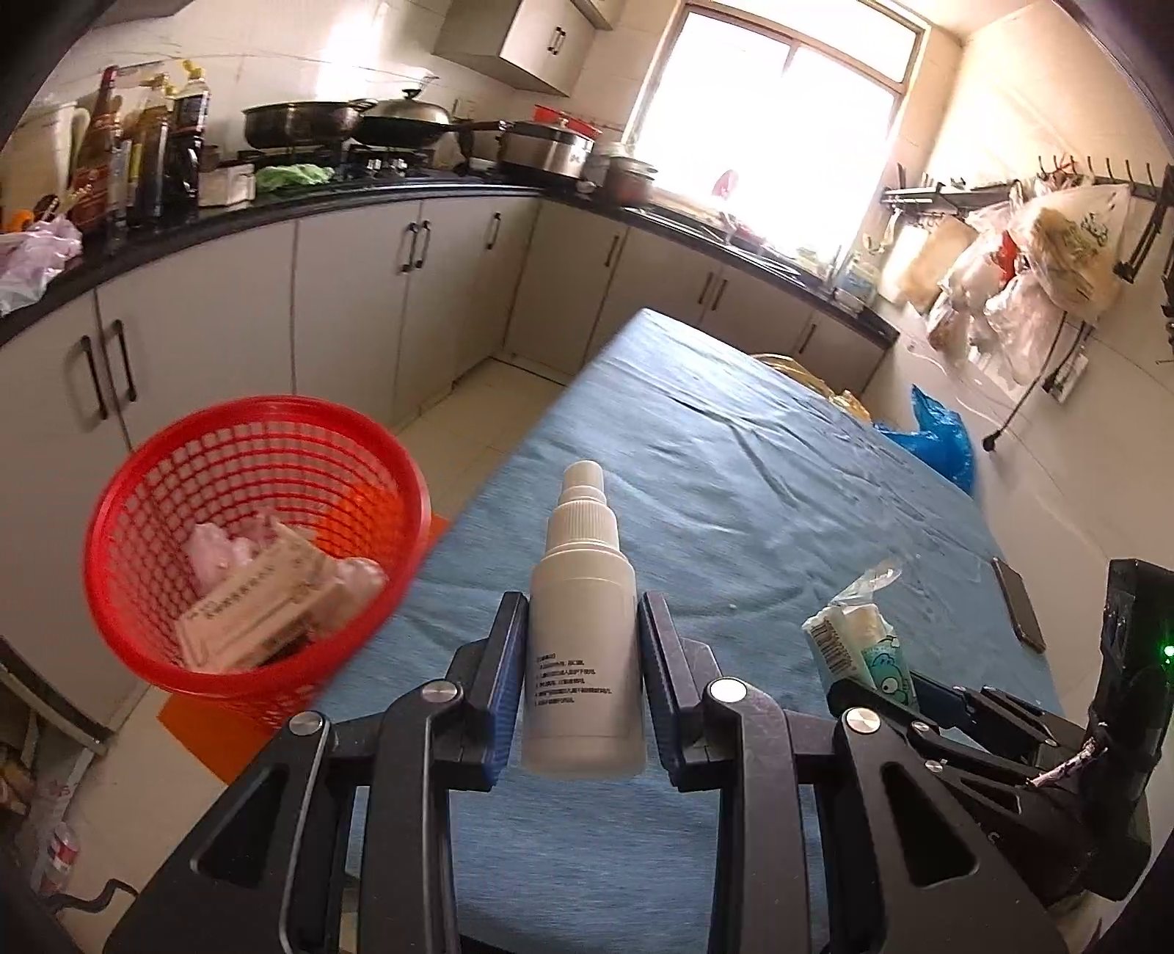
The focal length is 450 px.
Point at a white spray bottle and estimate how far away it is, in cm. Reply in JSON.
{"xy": [582, 638], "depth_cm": 10.1}
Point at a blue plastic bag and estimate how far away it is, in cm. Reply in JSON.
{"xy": [936, 434], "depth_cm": 85.4}
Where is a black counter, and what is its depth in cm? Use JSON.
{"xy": [330, 201], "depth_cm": 59.7}
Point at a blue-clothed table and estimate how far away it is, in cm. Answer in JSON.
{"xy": [734, 456], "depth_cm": 38.0}
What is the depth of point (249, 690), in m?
0.122
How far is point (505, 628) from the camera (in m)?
0.100
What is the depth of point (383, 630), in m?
0.169
